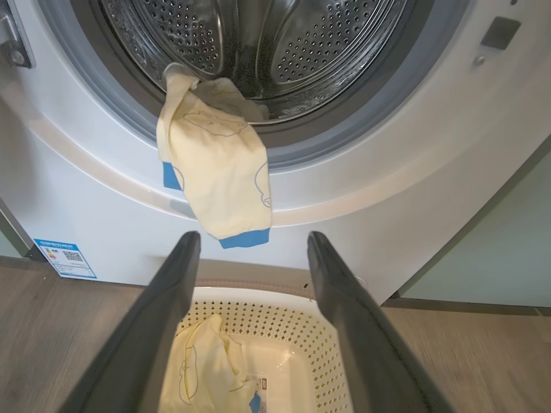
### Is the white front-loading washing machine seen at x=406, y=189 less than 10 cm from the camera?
no

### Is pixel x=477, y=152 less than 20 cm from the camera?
no

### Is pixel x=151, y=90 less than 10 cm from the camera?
no

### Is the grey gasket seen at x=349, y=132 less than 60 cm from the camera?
yes

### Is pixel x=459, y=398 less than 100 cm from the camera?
yes

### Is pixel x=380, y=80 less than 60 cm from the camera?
yes

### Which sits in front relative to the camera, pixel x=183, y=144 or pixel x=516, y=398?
pixel x=183, y=144

